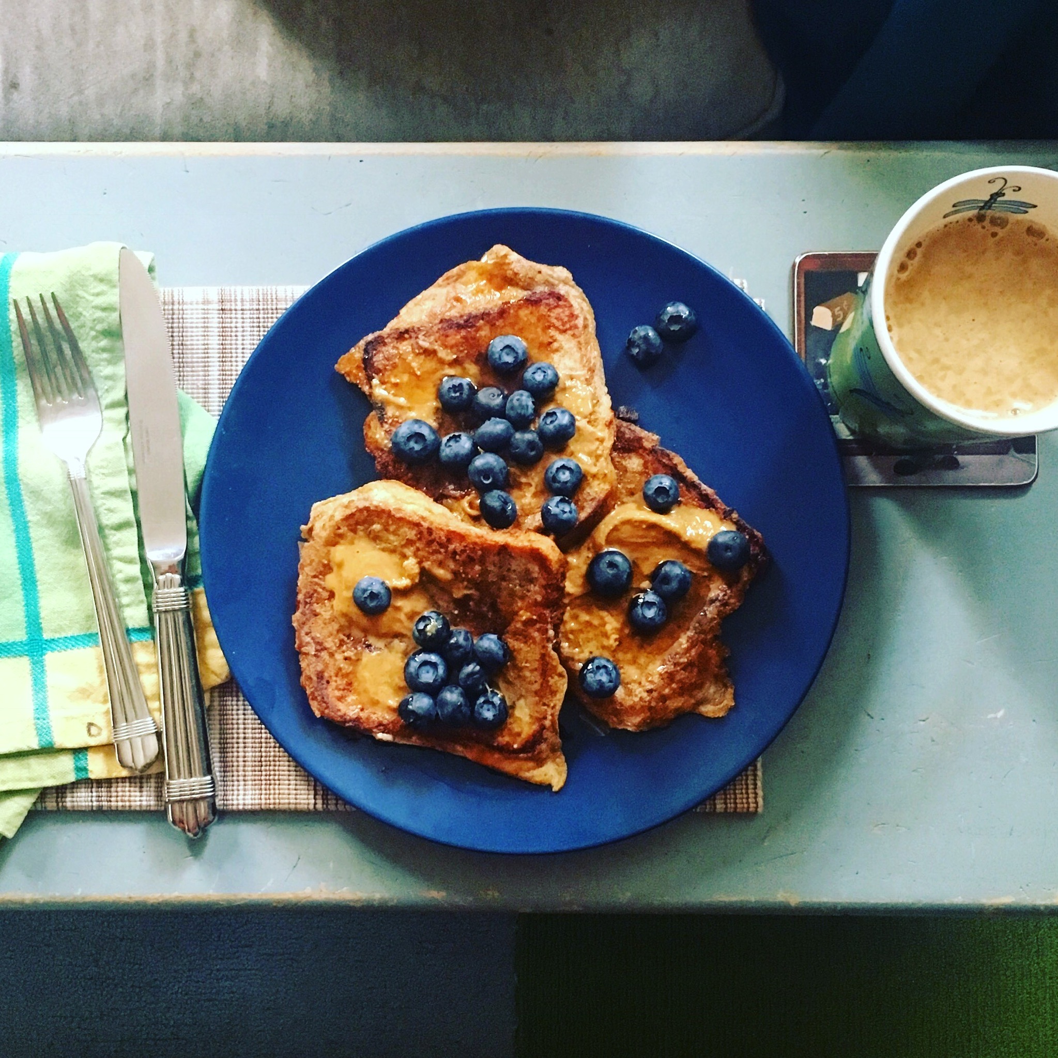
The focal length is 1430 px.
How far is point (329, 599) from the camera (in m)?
0.577
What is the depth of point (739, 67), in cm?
69.6
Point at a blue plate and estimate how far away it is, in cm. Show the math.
Position in the image: (677, 400)
Edge pixels: (201, 527), (846, 522)
Size in pixels = sqrt((846 - 201)^2 + (527 - 522)^2) = 645 px
Actual size: about 26.5 cm
Depth = focal length * actual size / size in pixels = 1430 * 26.5 / 645 = 58.8 cm
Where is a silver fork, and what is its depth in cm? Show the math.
Position in the image: (74, 445)
Edge pixels: (40, 297), (142, 767)
Size in pixels = sqrt((142 - 40)^2 + (767 - 297)^2) = 481 px
Actual size: about 19.9 cm
Depth = focal length * actual size / size in pixels = 1430 * 19.9 / 481 = 59.2 cm
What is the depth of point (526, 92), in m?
0.698
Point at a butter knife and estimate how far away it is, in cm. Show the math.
Position in the image: (165, 549)
Edge pixels: (131, 253), (195, 837)
Size in pixels = sqrt((195 - 131)^2 + (837 - 253)^2) = 587 px
Actual size: about 24.1 cm
Depth = focal length * actual size / size in pixels = 1430 * 24.1 / 587 = 58.7 cm
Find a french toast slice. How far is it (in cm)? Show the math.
Position in the image: (691, 619)
Edge pixels: (650, 727), (657, 437)
Size in pixels = sqrt((657 - 650)^2 + (727 - 437)^2) = 290 px
Actual size: about 11.7 cm
Depth = focal length * actual size / size in pixels = 1430 * 11.7 / 290 = 57.7 cm
